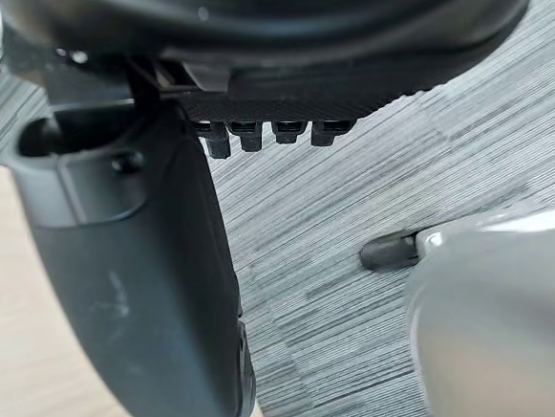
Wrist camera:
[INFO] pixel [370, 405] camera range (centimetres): 54.0
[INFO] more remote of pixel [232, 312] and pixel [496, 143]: pixel [496, 143]
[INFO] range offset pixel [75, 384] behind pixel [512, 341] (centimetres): 17.0
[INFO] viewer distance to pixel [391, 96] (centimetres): 7.0
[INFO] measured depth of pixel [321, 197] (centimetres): 62.1
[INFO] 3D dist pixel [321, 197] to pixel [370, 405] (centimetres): 40.8
